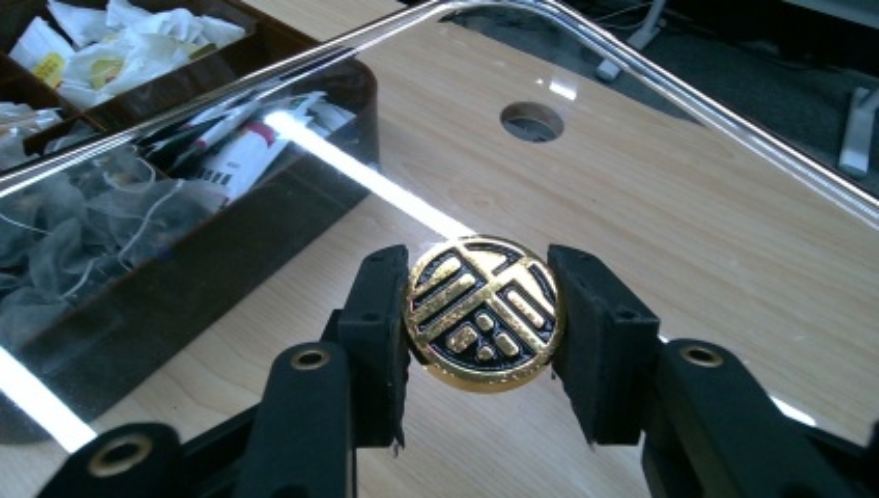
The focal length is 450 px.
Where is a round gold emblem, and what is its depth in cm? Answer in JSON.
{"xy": [484, 316], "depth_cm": 8.7}
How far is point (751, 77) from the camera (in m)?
1.59
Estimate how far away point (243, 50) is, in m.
0.30
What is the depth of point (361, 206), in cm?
28.8
